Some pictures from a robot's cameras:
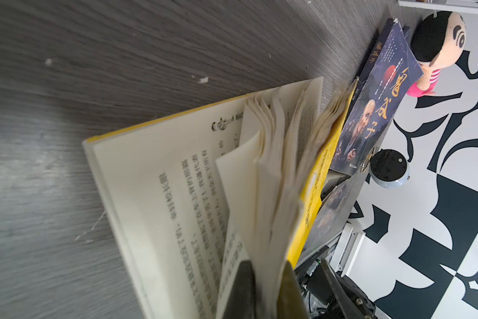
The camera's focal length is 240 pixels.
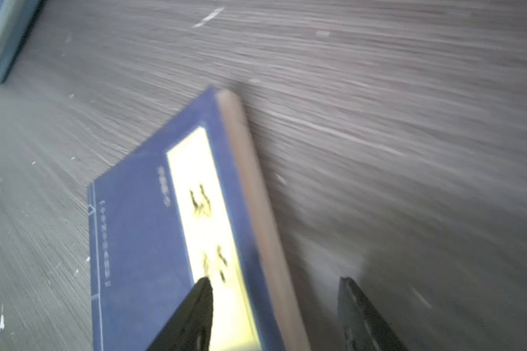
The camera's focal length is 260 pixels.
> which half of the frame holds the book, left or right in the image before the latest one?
right
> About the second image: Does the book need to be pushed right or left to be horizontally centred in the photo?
right
